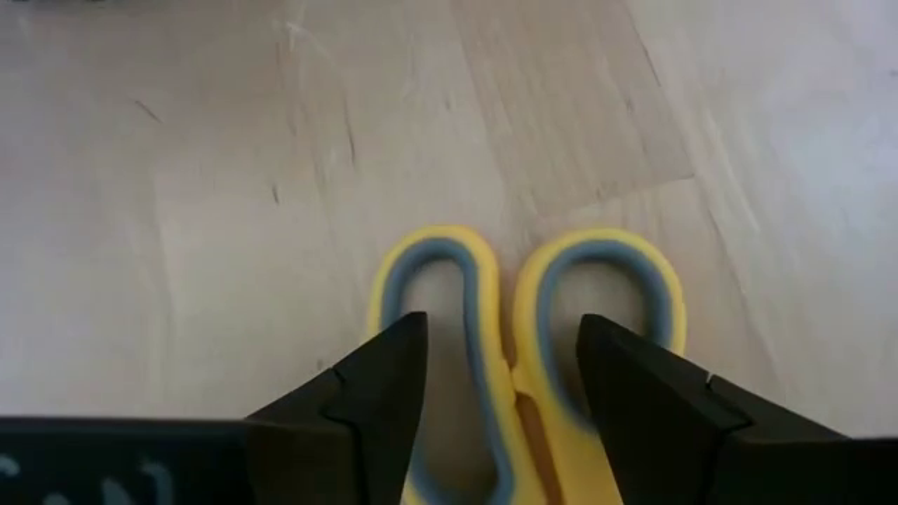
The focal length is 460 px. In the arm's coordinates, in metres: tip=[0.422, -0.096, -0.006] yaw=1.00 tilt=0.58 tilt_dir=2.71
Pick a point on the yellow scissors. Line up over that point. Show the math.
Yellow scissors: pixel (438, 243)
Spot straight below the gripper: (495, 336)
Offset right in the image: about -0.012 m
Offset up in the image: about 0.021 m
Image right, in the arm's axes = (cos(yaw), sin(yaw)) = (cos(1.00), sin(1.00)) = (0.540, 0.841)
Image up, in the arm's axes = (-sin(yaw), cos(yaw)) = (-0.841, 0.540)
Move = offset right * image right + offset up * image up = -0.012 * (0.540, 0.841) + 0.021 * (-0.841, 0.540) = (-0.024, 0.001) m
New position = tip + move = (0.422, -0.096) + (-0.024, 0.001) = (0.398, -0.095) m
Length of the move = sqrt((-0.024)^2 + 0.001^2) = 0.024 m
Lined up before moving (within 0.02 m)? 0.024 >= 0.02, so no
